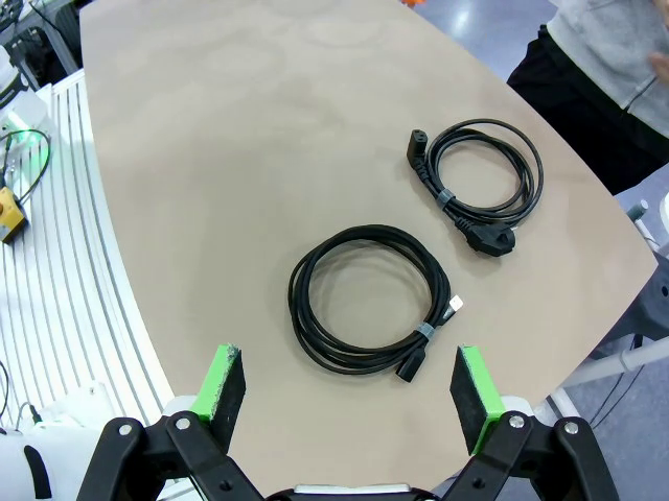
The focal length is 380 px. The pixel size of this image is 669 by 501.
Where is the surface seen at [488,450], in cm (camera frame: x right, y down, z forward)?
(3.7, 4.7, 7.8)

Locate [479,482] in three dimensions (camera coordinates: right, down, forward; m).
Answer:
(0.032, 0.051, 0.070)

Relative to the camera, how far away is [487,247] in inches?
14.56

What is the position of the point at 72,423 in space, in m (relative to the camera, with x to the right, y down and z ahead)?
(-0.376, 0.237, 0.407)

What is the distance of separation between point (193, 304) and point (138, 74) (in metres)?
0.427

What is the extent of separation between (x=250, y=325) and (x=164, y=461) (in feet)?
0.904

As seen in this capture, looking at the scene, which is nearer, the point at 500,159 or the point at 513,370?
the point at 513,370

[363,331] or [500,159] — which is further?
[500,159]

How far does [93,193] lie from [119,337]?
0.289 meters

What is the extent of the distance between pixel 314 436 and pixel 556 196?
407 mm

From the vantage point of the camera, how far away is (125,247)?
1.278ft

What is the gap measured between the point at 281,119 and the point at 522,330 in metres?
0.386

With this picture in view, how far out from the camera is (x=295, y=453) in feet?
1.014

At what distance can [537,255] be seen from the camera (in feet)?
1.299

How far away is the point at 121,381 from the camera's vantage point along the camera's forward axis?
0.463 meters

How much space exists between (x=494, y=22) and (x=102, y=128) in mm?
2568

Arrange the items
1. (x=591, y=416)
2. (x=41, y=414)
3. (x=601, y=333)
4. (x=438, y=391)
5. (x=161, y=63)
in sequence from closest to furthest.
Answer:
(x=438, y=391) → (x=601, y=333) → (x=41, y=414) → (x=161, y=63) → (x=591, y=416)

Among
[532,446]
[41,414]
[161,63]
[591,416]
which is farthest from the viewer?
[591,416]

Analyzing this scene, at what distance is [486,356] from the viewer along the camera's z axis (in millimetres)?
348

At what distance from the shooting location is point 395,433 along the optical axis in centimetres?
31.9

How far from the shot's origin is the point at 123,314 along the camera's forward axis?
1.653 ft

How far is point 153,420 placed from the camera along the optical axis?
1.454 ft

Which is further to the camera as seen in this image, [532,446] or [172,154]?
[172,154]
